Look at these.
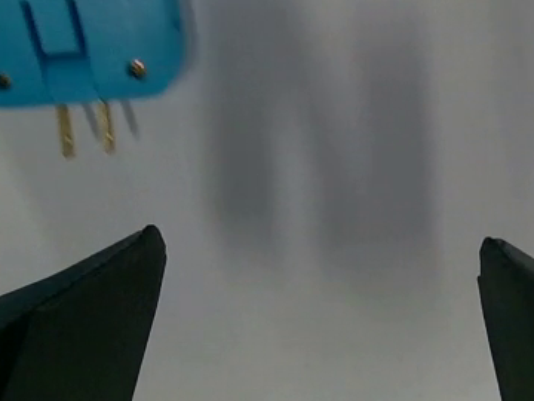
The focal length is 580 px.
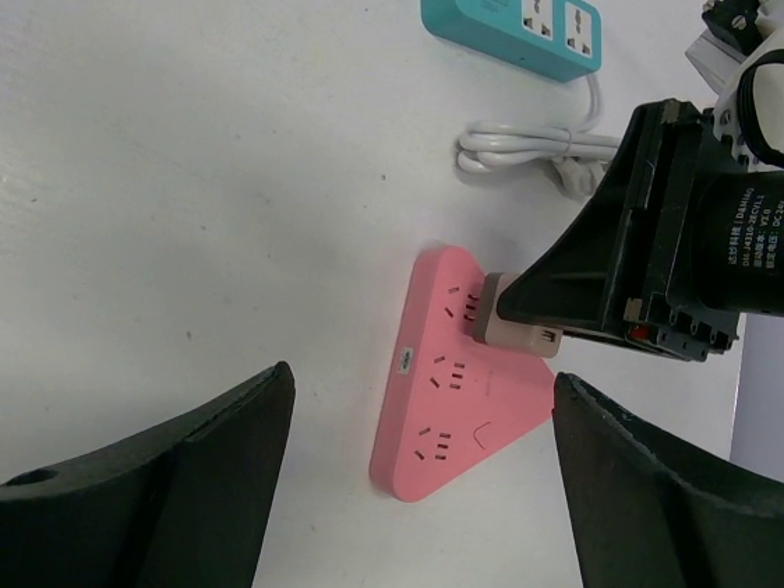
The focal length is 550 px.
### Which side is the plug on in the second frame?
right

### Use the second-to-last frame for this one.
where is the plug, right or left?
left

